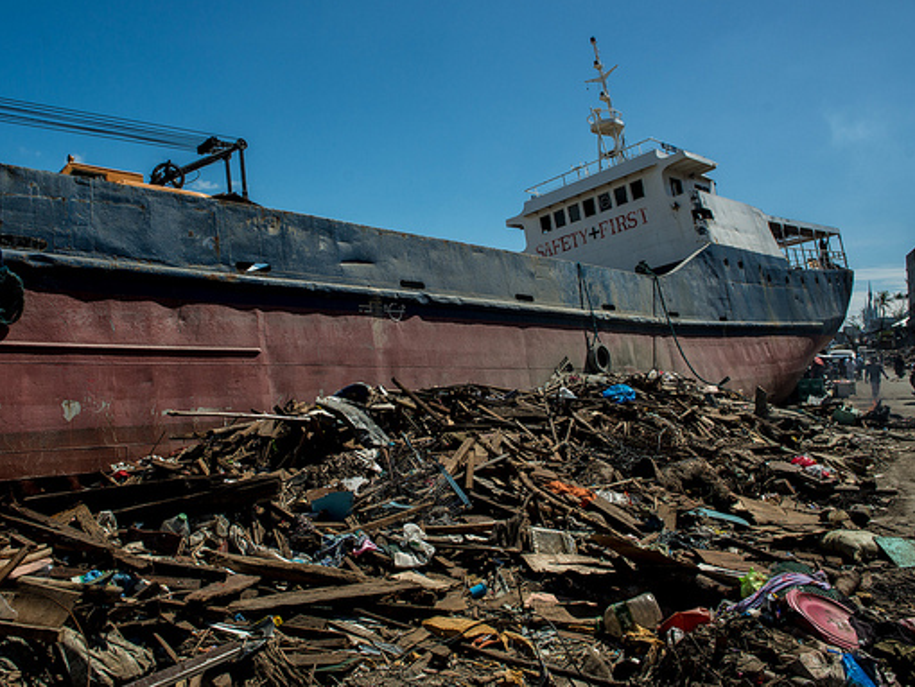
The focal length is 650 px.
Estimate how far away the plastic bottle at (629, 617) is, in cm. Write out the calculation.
Opposite edges: (602, 626), (660, 607)
True size ≈ 32.3 cm
Size in the image = √((660 - 602)² + (626 - 607)²) = 61 px
Distance from the camera = focal length × true size / size in the image = 650 × 32.3 / 61 = 344.2 cm
